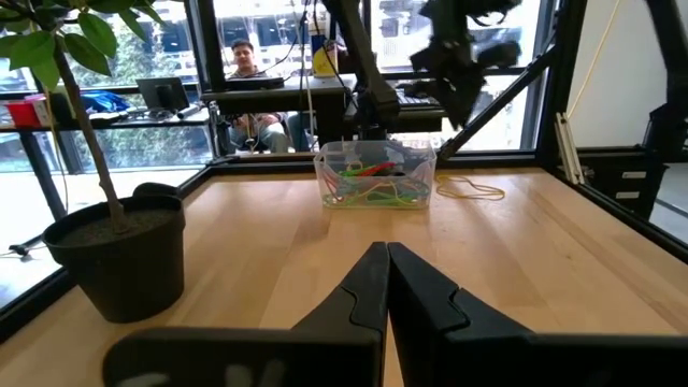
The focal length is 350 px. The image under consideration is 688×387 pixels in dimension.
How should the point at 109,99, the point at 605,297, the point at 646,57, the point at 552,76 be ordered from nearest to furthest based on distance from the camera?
1. the point at 605,297
2. the point at 552,76
3. the point at 109,99
4. the point at 646,57

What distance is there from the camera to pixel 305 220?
1.794 ft

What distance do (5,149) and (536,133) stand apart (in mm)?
4244

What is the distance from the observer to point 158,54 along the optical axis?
2975 mm

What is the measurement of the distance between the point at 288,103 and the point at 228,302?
2.595 feet

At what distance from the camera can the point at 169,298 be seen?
363mm

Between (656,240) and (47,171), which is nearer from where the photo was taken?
(656,240)

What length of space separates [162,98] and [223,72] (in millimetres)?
1380

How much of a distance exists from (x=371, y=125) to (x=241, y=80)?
0.619m

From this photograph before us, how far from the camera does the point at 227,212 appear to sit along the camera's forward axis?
58.7 centimetres

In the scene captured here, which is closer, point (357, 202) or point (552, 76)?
point (357, 202)

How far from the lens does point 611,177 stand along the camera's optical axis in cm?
71.9

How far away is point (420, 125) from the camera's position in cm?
103.5

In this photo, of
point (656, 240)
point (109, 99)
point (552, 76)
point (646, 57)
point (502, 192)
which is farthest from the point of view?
point (646, 57)

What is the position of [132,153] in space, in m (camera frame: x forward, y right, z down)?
(3.619, -2.244, -0.462)

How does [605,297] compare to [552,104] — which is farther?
[552,104]

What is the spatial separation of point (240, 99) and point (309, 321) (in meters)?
1.095

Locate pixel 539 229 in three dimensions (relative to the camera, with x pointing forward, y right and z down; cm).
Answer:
(48.6, 26.9, 4.5)

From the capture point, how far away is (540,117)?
2.316 feet

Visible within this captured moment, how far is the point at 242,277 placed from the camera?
0.411m

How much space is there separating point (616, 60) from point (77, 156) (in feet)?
16.294

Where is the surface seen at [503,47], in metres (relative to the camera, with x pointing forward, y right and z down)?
(0.471, 0.213, -0.204)

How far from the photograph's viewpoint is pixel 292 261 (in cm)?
43.9
